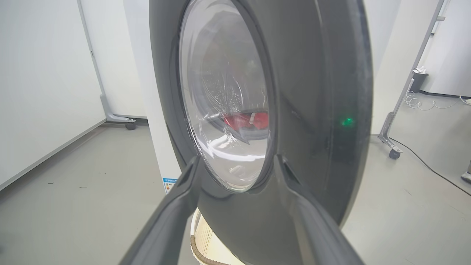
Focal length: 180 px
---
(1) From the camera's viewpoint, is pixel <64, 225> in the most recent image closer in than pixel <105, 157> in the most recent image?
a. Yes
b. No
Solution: a.
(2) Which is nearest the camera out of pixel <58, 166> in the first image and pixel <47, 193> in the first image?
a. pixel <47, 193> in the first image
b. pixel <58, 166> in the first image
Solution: a.
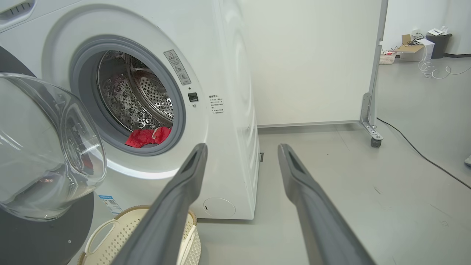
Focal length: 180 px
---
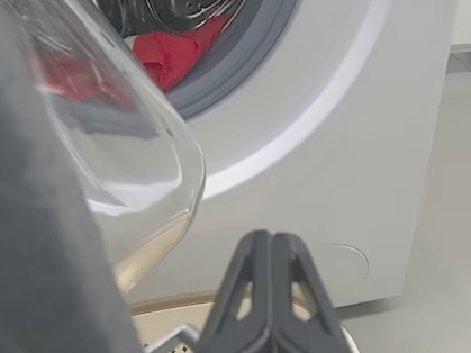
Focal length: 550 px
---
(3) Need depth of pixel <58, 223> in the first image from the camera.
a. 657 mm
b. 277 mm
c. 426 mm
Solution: c.
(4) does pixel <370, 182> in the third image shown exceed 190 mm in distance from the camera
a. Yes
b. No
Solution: a.
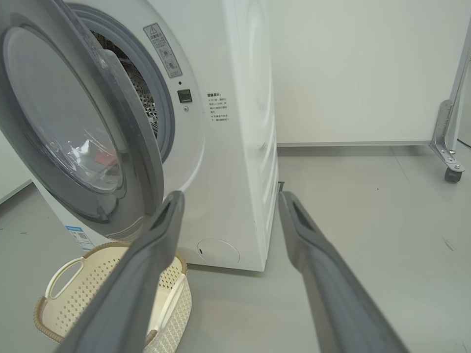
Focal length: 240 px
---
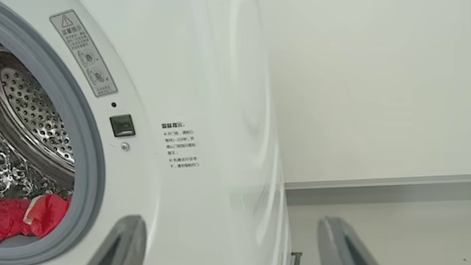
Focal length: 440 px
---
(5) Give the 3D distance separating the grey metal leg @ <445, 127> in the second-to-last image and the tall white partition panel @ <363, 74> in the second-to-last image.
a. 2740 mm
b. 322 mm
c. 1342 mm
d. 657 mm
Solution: b.
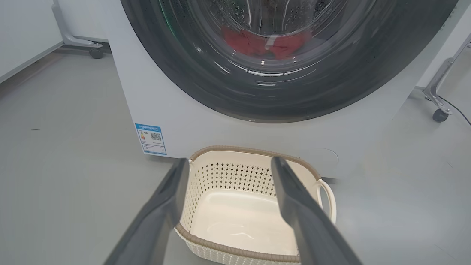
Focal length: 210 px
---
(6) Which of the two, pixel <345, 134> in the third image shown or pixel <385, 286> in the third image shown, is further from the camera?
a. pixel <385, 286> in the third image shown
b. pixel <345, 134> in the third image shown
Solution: a.
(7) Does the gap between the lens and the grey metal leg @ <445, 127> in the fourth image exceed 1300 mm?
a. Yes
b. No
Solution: b.
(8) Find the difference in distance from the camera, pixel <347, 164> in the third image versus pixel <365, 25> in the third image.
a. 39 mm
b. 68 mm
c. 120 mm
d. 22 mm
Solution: b.
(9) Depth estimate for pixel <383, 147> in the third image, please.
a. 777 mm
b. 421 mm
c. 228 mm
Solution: b.
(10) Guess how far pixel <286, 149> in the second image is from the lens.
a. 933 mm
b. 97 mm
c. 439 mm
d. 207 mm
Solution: b.
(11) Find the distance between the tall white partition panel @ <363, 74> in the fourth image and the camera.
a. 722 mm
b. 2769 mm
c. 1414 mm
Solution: a.
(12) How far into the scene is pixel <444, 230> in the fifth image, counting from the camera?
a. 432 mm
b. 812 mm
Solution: b.
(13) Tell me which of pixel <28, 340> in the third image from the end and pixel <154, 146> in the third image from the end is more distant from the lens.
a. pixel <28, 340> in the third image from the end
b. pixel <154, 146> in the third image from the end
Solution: a.
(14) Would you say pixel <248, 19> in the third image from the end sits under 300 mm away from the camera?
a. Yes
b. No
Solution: b.
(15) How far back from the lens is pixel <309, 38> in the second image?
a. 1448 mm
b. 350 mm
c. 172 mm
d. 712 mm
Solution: d.
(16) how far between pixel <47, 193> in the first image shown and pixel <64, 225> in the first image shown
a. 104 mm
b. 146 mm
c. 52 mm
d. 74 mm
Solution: b.
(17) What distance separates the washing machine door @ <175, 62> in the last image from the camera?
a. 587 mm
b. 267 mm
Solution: b.
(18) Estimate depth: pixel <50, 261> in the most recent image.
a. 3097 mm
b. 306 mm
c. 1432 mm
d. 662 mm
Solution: b.
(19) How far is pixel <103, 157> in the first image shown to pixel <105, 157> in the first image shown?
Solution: 6 mm
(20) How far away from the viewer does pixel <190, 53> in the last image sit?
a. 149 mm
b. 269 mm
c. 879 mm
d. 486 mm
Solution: b.
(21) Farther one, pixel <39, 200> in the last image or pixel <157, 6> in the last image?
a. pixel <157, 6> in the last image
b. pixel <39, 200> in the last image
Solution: b.
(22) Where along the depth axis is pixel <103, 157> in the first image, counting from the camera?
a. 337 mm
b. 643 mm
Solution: b.
